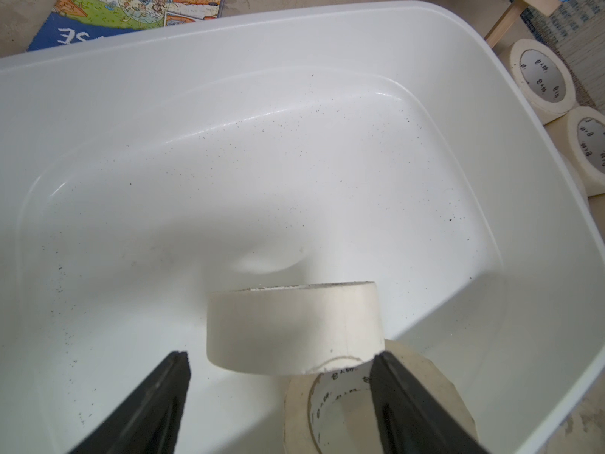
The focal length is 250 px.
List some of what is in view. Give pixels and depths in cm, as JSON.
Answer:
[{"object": "storage box", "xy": [286, 23], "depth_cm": 18.3}]

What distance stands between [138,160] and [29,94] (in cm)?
8.0

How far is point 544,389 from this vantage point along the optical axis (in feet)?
0.66

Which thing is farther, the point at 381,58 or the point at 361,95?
the point at 361,95

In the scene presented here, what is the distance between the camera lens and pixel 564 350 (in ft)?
0.73

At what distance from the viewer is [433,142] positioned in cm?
31.6

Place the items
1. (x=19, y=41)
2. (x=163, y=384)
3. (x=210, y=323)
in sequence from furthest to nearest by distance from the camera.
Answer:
(x=19, y=41) > (x=210, y=323) > (x=163, y=384)

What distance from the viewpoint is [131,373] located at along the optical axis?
0.18 metres

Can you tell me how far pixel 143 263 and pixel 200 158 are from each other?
3.87 inches

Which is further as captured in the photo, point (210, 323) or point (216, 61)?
point (216, 61)

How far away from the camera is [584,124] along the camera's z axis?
0.36 m

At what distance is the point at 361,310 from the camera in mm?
135

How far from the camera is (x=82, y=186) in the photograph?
0.20 metres

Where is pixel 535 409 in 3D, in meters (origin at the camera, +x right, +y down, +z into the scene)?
(0.163, 0.120, 0.191)

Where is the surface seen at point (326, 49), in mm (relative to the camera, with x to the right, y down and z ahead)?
(20, -143, 217)

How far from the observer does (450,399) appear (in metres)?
0.17

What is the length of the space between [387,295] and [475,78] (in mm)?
222

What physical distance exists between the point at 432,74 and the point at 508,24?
185mm
